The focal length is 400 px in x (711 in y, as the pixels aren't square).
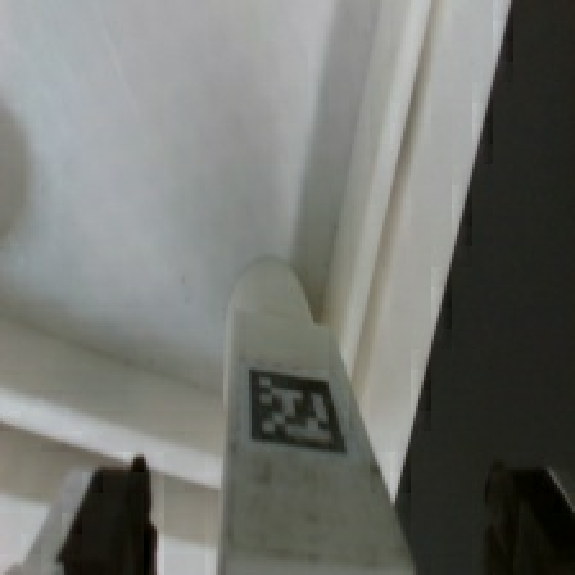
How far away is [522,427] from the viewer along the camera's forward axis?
0.188 metres

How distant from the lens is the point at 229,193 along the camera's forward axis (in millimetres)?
147

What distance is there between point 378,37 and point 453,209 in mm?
41

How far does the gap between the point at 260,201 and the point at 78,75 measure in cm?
6.4

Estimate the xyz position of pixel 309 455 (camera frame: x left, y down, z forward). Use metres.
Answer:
(-0.003, 0.019, 0.078)

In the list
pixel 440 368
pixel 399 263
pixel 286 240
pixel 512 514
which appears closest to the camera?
pixel 512 514

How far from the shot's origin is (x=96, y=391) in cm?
13.5

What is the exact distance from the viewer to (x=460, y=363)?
0.176 metres

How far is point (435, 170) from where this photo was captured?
0.129 meters

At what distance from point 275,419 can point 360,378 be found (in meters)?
0.061

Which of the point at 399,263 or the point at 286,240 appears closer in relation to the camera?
the point at 399,263

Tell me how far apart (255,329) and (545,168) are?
0.430 feet

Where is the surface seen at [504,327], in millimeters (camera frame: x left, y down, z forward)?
(-92, 11, 176)

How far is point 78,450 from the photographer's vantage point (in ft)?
0.439

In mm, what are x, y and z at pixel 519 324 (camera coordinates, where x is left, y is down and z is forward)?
(-99, 10, 177)

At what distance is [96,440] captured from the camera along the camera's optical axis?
12.7 centimetres

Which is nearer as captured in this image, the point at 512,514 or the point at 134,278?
the point at 512,514

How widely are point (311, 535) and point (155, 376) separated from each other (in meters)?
0.104

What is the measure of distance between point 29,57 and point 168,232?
0.052 meters

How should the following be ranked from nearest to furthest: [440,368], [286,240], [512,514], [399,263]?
[512,514] → [399,263] → [286,240] → [440,368]

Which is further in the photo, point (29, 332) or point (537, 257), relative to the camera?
point (537, 257)

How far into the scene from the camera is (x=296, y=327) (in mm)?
115

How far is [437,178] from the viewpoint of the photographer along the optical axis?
0.424 feet
